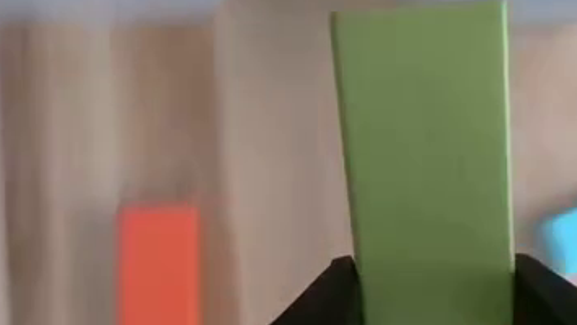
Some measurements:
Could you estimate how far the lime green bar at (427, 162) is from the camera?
about 9.0 centimeters
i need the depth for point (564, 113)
about 27.1 centimeters
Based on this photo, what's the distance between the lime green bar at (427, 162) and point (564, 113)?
about 22.2 centimeters
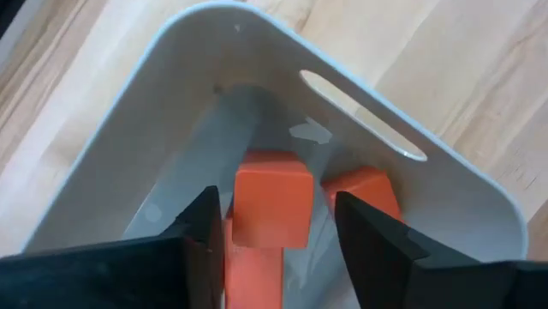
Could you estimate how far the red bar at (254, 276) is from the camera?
about 14.0 centimeters
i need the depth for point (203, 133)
about 16.1 centimeters
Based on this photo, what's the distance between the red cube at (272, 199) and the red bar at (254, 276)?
about 5.8 centimeters
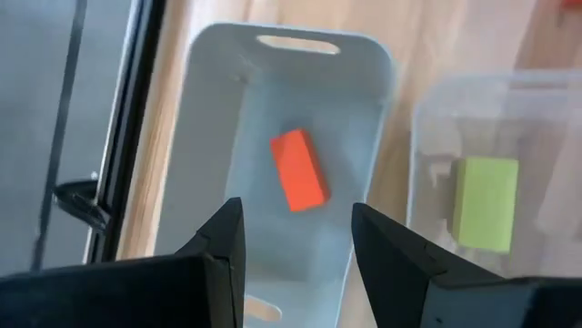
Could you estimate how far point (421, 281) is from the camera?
about 6.1 centimeters
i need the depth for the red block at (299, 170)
about 23.1 centimeters
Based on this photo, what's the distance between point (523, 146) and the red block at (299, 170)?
about 16.4 centimeters
